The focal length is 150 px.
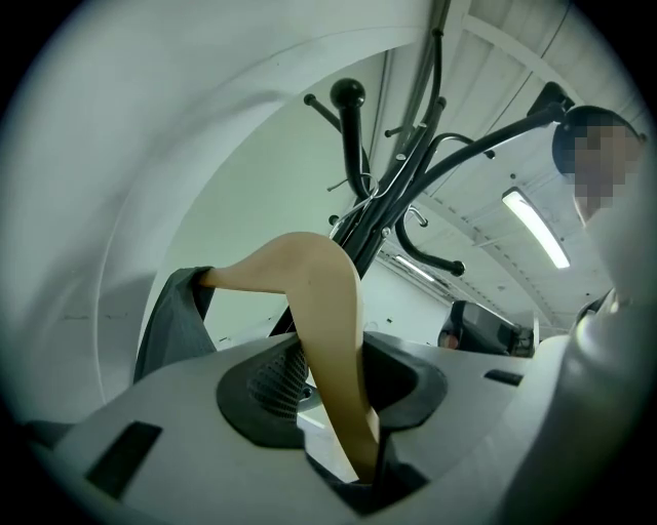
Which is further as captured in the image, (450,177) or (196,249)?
(450,177)

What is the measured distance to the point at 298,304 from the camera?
95mm

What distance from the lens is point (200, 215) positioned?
1.015 feet

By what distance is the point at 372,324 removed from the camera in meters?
4.233

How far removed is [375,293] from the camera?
13.930 feet

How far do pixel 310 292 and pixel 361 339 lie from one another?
0.042 metres

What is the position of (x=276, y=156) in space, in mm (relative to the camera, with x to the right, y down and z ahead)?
(-168, -334, 426)

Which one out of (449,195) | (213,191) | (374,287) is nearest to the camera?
(213,191)

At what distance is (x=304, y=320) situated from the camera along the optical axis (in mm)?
92

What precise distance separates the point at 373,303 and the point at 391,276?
0.928 metres

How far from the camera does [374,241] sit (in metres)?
0.158

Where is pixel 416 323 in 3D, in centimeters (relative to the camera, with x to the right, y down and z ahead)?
(258.1, 187.3, 406.9)

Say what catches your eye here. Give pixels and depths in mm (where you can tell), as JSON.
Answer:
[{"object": "wooden hanger", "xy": [331, 309]}, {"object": "grey garment", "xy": [169, 327]}, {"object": "coat rack", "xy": [395, 179], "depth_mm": 158}]

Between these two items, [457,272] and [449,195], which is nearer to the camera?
[457,272]

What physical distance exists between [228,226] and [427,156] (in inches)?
20.14

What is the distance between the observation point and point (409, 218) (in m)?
2.437

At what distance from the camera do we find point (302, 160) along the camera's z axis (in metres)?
0.558

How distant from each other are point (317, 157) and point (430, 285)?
4.418 metres
